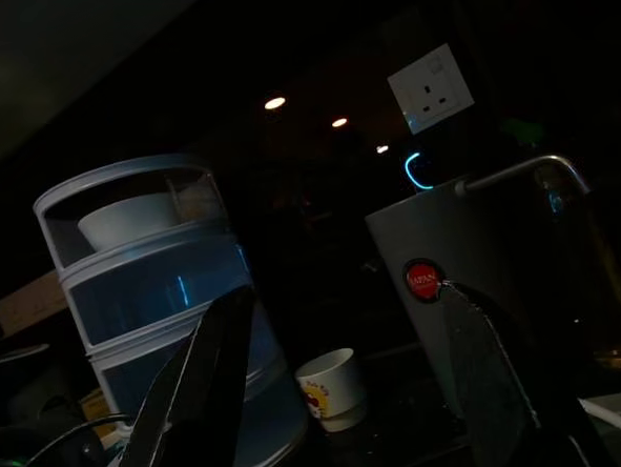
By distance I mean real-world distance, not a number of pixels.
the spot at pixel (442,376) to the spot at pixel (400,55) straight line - 420mm.
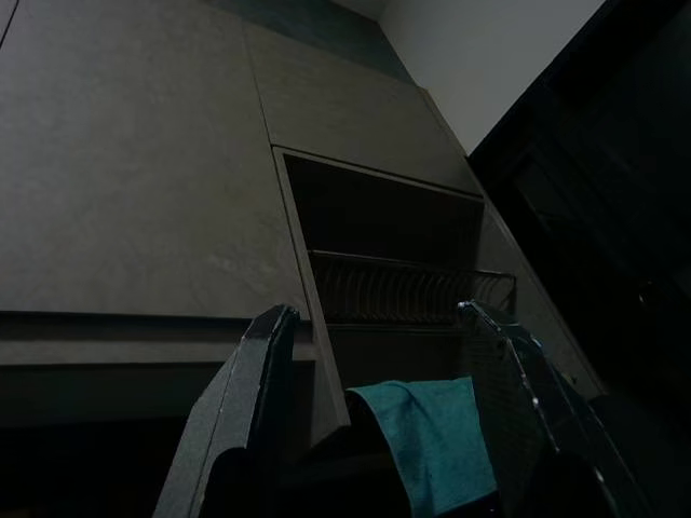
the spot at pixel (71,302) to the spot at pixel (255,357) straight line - 448mm.
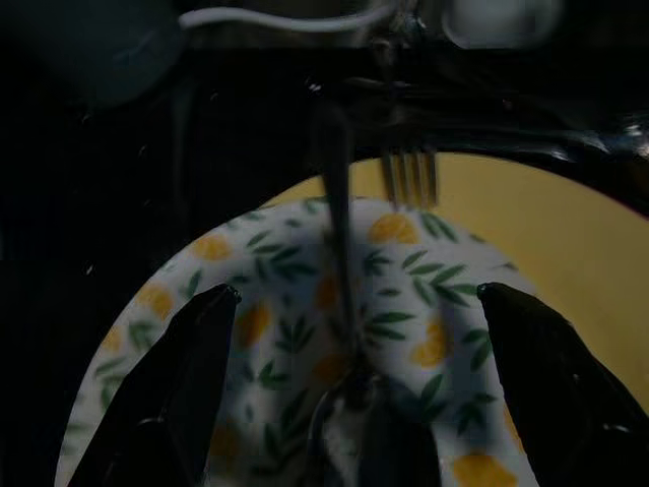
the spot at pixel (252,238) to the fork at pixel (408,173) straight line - 66mm.
